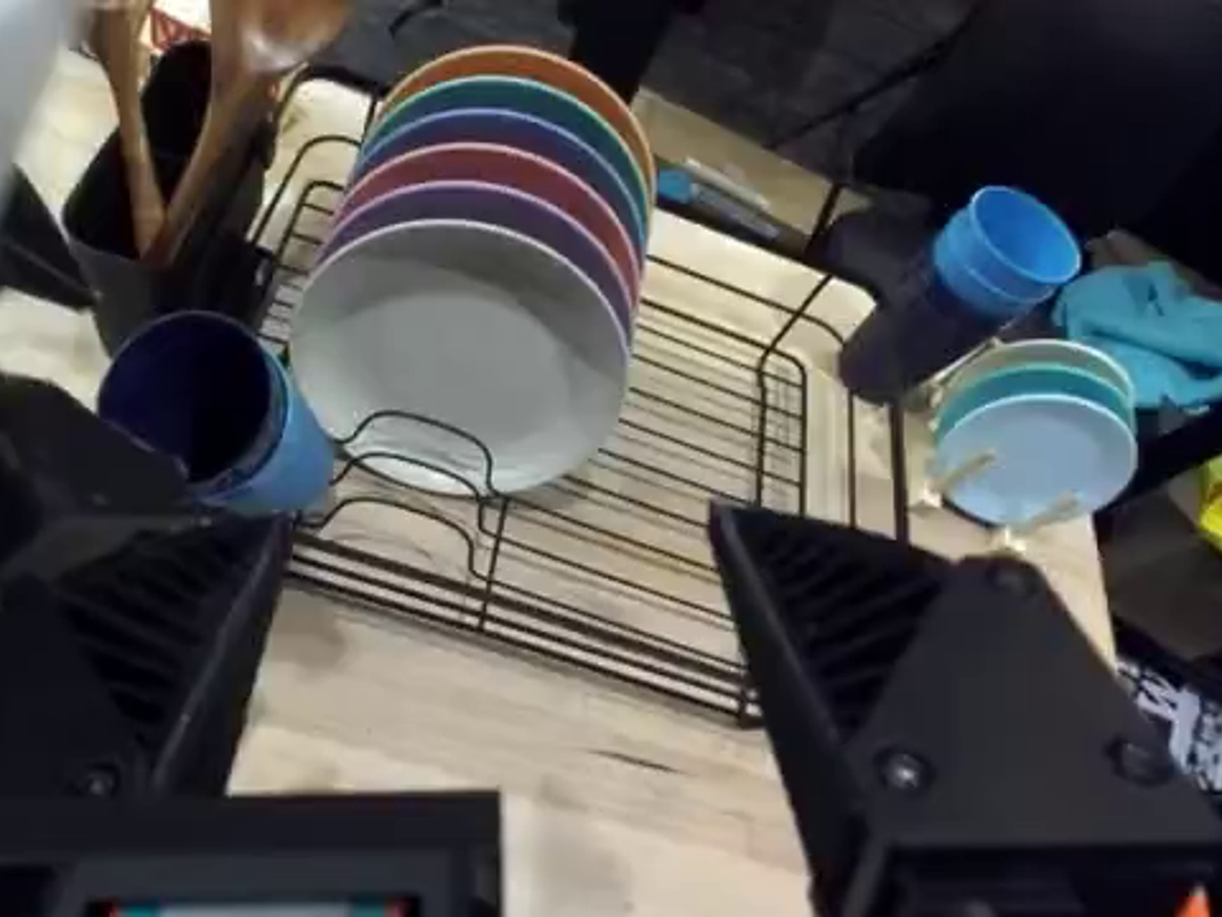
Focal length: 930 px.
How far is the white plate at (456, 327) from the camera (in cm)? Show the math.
Actual size: about 17.1 cm
Edges: (297, 317), (623, 398)
Size in pixels = sqrt((623 - 297)^2 + (398 - 317)^2) = 336 px
Distance = focal length * actual size / size in pixels = 930 * 17.1 / 336 = 47.3 cm
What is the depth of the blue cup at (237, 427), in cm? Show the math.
Actual size: about 11.7 cm
Edges: (133, 337), (319, 499)
Size in pixels = sqrt((319 - 133)^2 + (499 - 337)^2) = 247 px
Distance = focal length * actual size / size in pixels = 930 * 11.7 / 247 = 44.1 cm
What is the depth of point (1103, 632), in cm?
63.8
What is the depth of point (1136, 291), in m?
1.505
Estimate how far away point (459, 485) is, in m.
0.526
